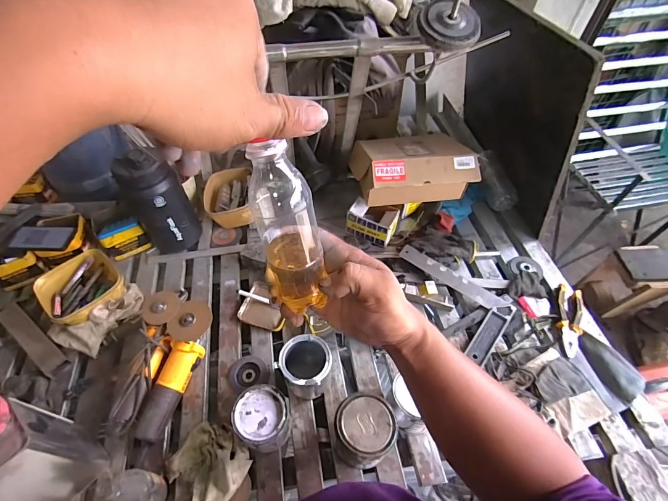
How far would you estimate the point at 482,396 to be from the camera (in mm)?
339

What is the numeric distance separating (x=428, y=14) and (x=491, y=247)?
2.043 ft

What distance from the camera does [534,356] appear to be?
0.765 meters

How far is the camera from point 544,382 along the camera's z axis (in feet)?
2.354

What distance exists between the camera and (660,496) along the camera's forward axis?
1003 mm

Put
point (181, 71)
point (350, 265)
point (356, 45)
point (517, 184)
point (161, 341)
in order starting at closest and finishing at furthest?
point (181, 71) → point (350, 265) → point (356, 45) → point (161, 341) → point (517, 184)

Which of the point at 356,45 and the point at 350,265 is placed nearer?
the point at 350,265

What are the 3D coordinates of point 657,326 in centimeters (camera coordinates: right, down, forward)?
(117.5, 28.2, 132.5)

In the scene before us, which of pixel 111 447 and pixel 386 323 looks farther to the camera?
pixel 111 447

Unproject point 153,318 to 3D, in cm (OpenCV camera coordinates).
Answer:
(-40.0, 15.2, 73.3)

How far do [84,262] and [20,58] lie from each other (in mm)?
924

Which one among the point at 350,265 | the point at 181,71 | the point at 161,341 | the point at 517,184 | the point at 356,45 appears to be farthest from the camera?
the point at 517,184

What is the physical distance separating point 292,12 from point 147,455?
3.550 feet

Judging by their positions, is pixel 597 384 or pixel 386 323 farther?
pixel 597 384

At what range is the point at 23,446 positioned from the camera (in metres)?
0.458

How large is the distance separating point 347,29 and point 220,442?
977mm

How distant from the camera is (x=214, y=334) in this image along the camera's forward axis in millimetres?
833

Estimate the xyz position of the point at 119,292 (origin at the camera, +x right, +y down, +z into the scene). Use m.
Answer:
(-0.522, 0.103, 0.803)

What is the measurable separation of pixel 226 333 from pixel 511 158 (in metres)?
0.942

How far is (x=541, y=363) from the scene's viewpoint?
74.3cm

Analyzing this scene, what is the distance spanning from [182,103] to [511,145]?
3.604 ft

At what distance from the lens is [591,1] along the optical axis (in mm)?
1141

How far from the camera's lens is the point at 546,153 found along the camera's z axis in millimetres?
877
